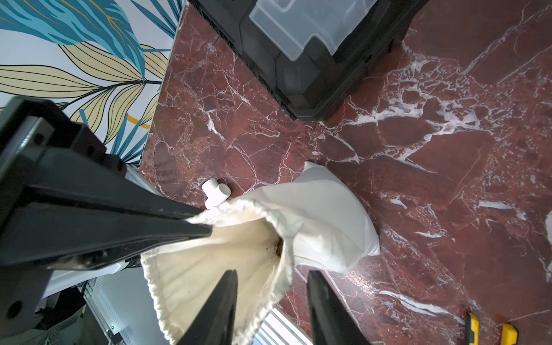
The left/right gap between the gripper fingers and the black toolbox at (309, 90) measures 4.2 cm right.
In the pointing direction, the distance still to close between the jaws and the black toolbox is 17.4 cm.
